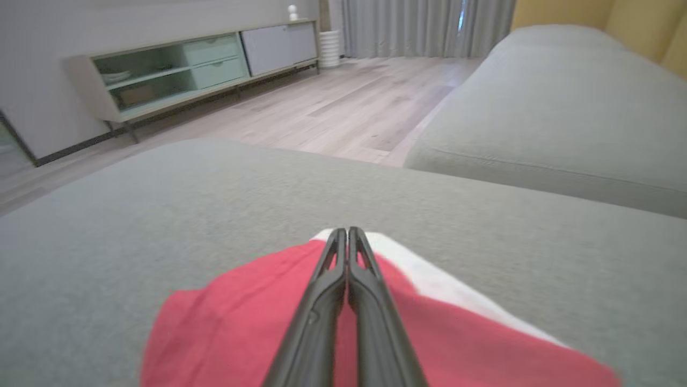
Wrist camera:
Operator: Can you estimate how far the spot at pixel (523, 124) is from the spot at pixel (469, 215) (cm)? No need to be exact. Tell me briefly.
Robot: ~30 cm
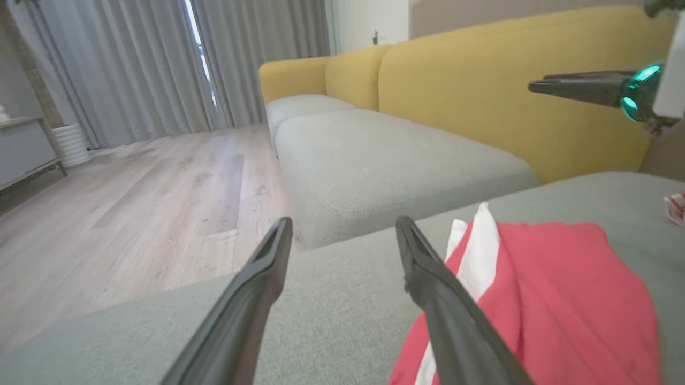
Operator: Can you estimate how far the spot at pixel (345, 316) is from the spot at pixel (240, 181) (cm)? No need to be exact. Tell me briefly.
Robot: ~151 cm
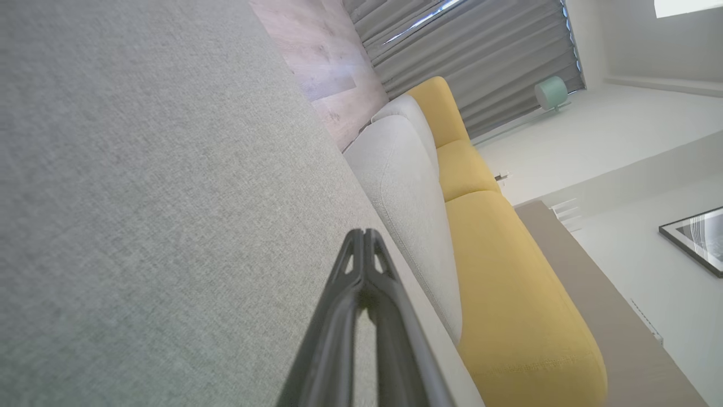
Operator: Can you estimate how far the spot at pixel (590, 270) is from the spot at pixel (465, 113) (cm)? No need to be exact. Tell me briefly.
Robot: ~261 cm
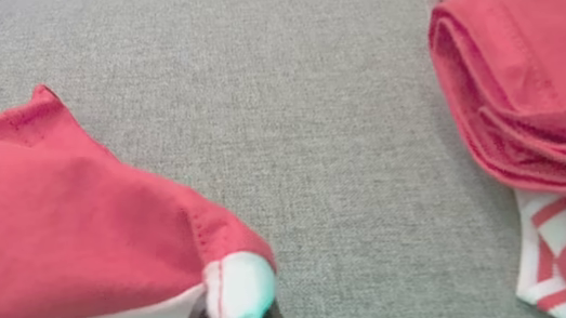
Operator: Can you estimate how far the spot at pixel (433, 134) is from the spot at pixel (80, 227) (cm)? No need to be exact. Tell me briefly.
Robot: ~13 cm
